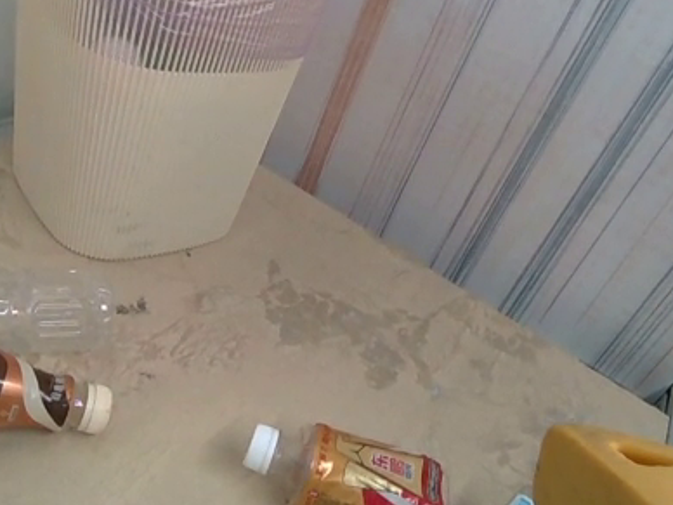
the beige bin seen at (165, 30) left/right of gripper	left
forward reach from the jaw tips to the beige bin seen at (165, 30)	16.6 inches
